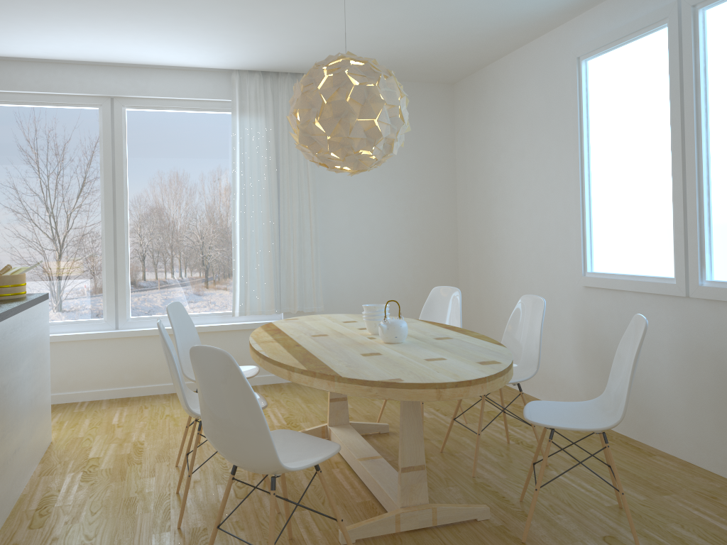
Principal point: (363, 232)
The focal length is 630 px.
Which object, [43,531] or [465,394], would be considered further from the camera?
[43,531]

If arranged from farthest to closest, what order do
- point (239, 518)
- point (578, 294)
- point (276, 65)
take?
point (276, 65) → point (578, 294) → point (239, 518)

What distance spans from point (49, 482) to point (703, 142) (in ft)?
12.6

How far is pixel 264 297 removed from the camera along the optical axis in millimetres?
5347

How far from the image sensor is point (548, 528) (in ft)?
8.76

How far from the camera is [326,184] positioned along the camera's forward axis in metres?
5.64

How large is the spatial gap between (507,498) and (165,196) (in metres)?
3.67

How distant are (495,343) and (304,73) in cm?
336

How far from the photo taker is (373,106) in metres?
3.05

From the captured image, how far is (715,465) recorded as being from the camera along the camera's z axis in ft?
10.6

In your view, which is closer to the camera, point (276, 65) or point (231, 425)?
point (231, 425)

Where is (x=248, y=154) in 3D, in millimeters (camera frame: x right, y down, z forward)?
(-984, -670, 5357)

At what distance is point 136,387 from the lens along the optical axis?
16.8 ft

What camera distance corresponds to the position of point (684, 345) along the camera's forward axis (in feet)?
11.2

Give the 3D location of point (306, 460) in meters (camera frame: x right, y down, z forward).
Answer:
(-0.21, 0.82, 2.26)

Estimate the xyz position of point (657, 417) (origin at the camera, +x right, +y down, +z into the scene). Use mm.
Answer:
(1682, 1059, 3601)

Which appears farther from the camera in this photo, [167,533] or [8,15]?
[8,15]

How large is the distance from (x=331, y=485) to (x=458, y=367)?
1.15 m

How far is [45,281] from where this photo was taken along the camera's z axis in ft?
16.5

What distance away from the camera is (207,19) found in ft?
13.5

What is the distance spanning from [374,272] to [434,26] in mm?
2312

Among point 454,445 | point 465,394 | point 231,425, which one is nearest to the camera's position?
point 231,425

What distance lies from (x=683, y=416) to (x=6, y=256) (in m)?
4.88
